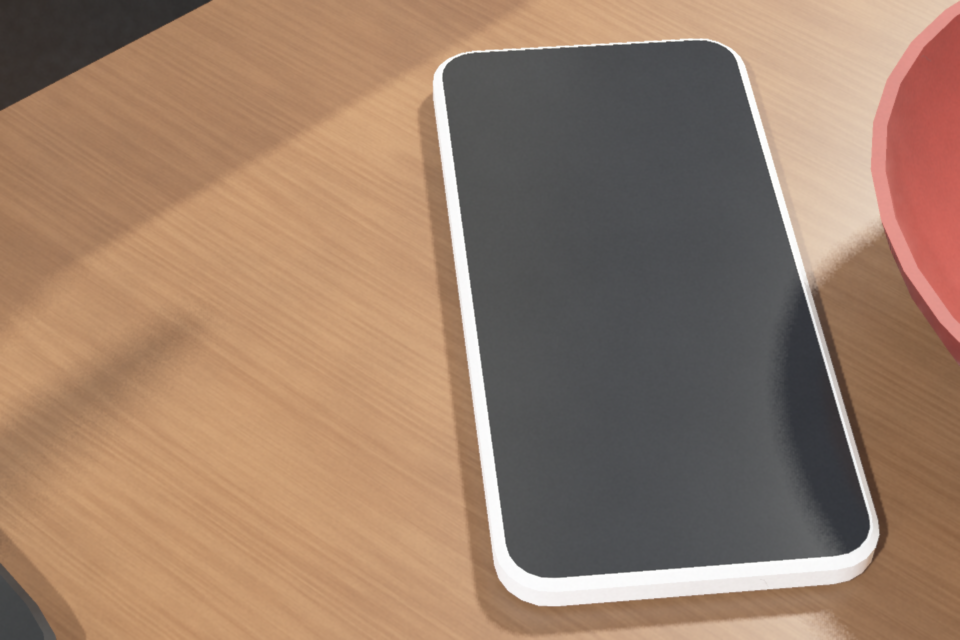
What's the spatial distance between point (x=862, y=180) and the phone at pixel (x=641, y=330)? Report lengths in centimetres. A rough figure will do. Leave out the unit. 8
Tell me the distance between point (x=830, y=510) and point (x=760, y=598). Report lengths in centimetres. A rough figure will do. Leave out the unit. 2
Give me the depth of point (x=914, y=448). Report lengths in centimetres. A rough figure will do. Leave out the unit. 40
